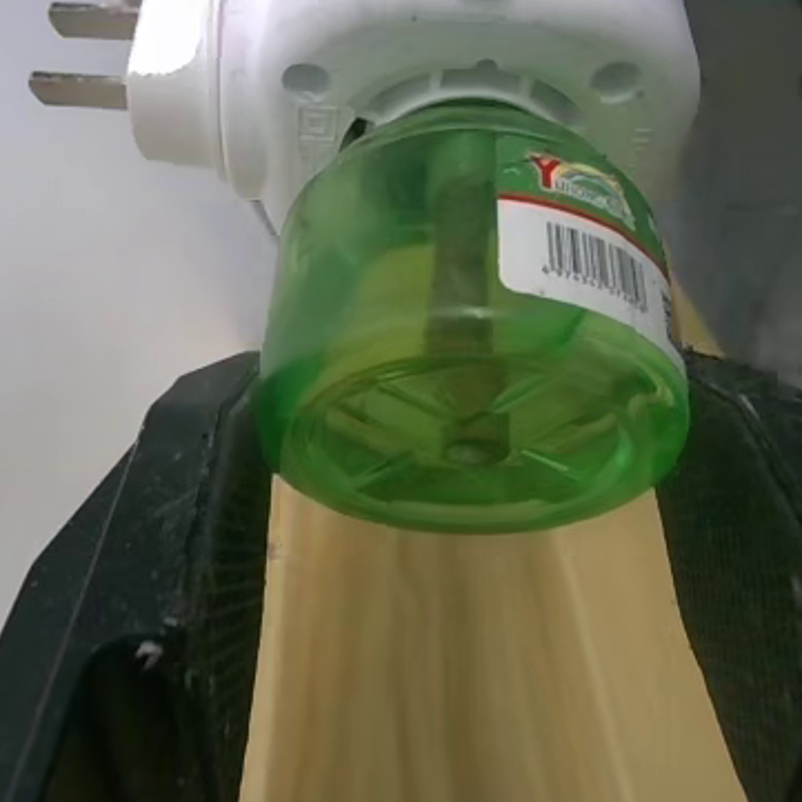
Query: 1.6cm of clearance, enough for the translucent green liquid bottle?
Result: no
